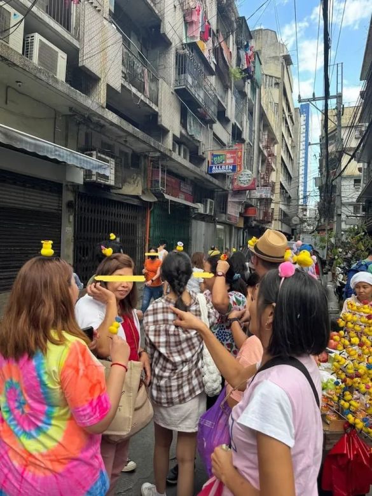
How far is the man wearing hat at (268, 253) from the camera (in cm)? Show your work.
Opposite edges: (251, 261), (287, 239)
True span ≈ 32.3 cm
Span in the image = sqrt((287 - 251)^2 + (261 - 239)^2) = 42 px
Focal length ≈ 320 px
Depth = focal length * true span / span in the image = 320 * 32.3 / 42 = 246.1 cm
